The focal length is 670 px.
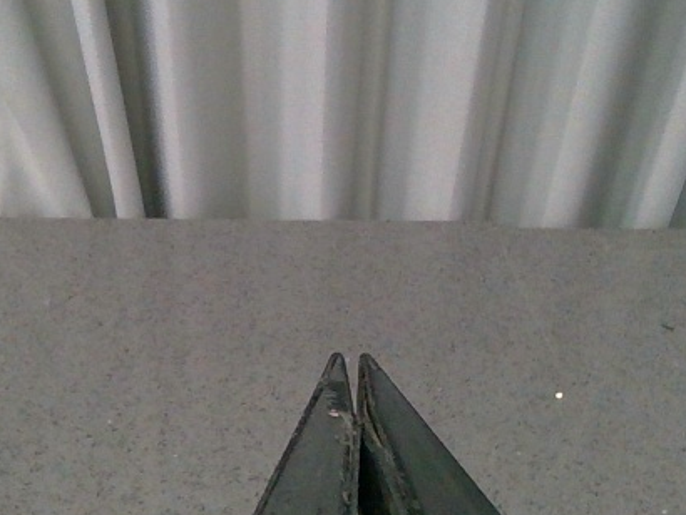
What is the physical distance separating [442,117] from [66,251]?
381 mm

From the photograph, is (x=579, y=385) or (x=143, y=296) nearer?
(x=579, y=385)

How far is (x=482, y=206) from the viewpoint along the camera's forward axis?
2.435 feet

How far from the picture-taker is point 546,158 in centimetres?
68.4

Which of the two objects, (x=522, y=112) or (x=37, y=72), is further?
(x=522, y=112)

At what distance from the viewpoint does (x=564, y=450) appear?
45.2 cm

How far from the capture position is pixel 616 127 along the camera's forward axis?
684mm

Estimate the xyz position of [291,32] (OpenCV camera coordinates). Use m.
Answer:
(-0.046, -0.204, 0.591)

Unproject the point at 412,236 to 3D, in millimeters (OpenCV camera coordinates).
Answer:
(67, -21, 671)

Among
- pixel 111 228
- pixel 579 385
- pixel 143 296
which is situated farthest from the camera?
pixel 111 228

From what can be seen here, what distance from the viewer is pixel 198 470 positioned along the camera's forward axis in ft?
1.370

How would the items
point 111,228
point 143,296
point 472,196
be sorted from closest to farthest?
point 143,296, point 111,228, point 472,196

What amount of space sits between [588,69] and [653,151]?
0.391 feet

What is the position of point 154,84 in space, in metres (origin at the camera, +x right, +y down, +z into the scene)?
(-0.177, -0.163, 0.605)

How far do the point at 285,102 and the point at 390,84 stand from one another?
105 millimetres

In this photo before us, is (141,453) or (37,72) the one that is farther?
(37,72)

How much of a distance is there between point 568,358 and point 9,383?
0.417 m

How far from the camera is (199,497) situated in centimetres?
40.2

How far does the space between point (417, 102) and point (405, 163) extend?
6.9 cm

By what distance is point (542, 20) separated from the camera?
62.5 centimetres

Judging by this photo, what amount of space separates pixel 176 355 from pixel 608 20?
0.461m

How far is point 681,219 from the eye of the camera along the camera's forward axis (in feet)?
2.437

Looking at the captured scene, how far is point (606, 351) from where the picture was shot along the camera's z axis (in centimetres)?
53.8
